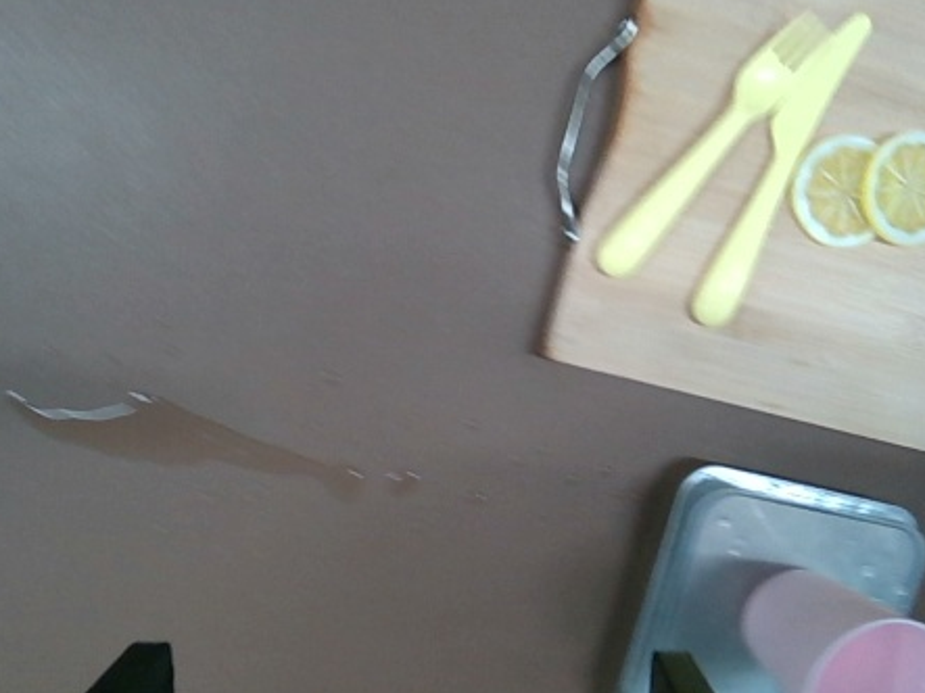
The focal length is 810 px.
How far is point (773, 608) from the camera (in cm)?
41.7
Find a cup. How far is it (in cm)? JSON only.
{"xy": [867, 677], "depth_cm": 37.4}
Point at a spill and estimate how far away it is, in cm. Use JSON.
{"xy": [145, 426], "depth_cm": 42.5}
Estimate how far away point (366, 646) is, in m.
0.462
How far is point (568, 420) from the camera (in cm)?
44.9
